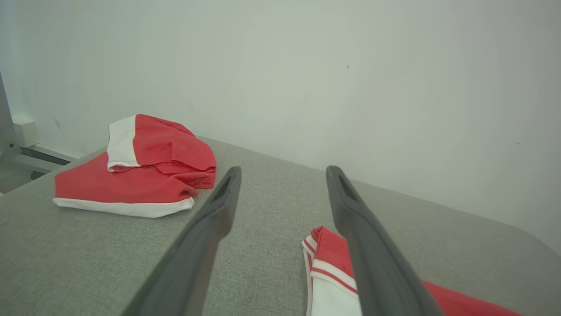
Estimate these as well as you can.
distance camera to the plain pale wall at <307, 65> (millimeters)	560
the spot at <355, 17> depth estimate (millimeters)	512
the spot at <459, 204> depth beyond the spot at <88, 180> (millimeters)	433
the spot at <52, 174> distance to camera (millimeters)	293
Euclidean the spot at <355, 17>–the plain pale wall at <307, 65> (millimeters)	159
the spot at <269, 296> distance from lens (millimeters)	205
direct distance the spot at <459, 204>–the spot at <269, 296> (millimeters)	761
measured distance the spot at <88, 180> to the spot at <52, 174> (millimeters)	115
